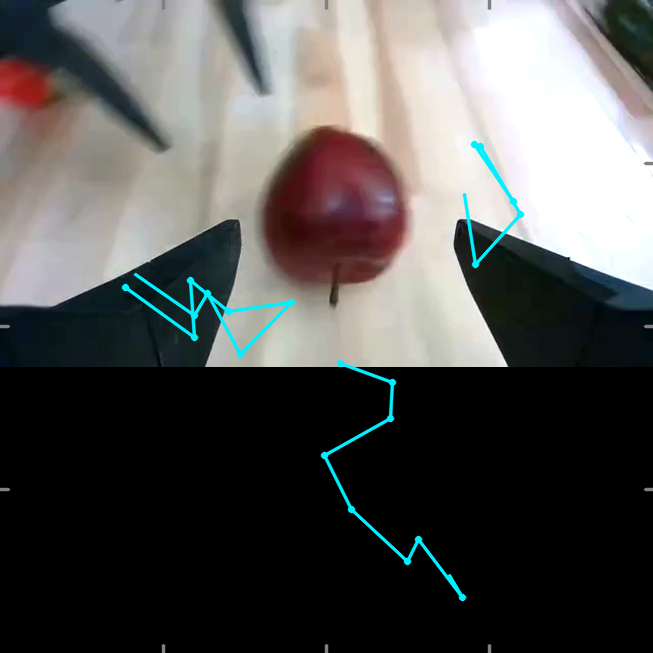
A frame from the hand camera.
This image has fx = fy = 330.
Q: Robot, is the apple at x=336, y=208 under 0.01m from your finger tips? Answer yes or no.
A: No.
